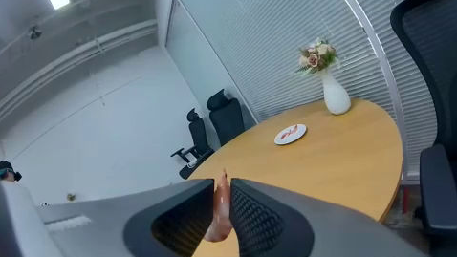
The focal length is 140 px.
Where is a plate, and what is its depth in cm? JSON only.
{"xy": [291, 134], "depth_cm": 60.5}
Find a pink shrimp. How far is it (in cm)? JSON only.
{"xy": [221, 212], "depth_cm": 9.5}
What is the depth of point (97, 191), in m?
1.606
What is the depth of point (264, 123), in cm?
101.9
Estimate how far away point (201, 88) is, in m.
1.992
